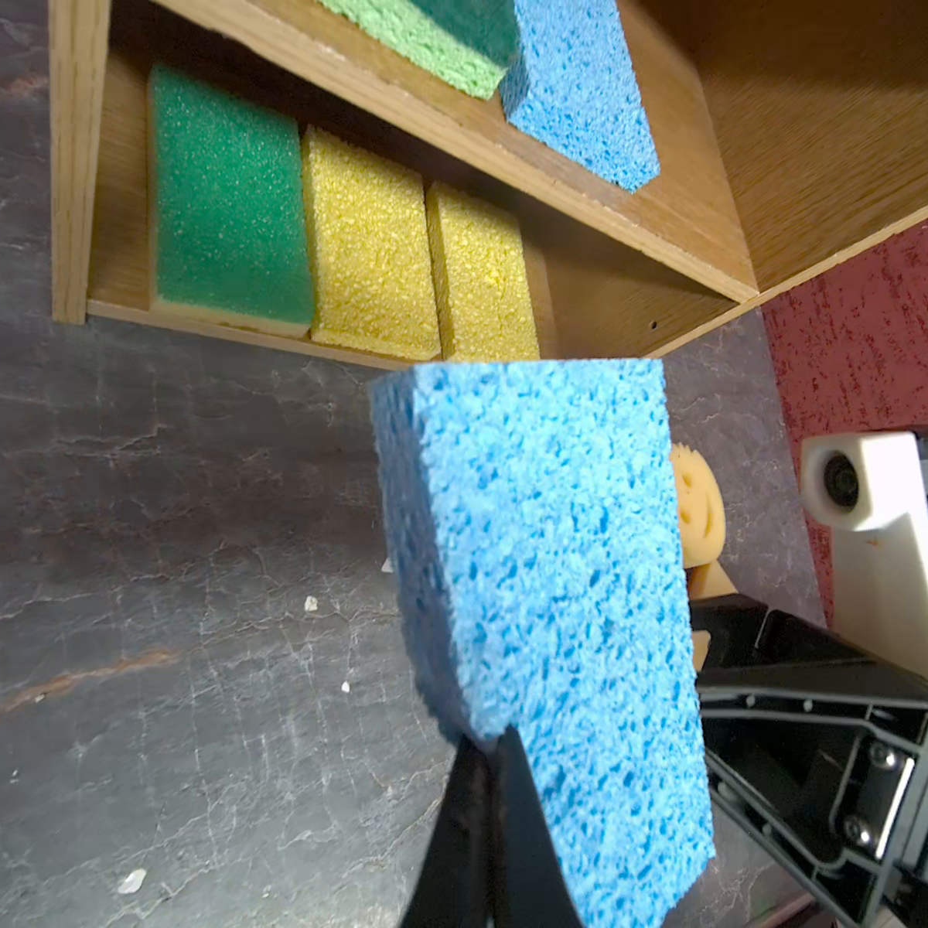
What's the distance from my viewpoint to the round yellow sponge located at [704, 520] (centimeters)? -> The depth is 45.4 cm.
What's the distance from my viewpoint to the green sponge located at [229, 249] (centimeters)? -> The depth is 24.9 cm.
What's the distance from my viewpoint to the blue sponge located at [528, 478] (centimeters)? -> The depth is 9.2 cm.
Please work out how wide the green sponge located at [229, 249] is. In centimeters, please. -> The green sponge located at [229, 249]: about 7.1 cm.
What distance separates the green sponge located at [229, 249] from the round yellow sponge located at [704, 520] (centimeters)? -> Straight line: 39.8 cm.
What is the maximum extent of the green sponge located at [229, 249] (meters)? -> Probably 0.117 m.
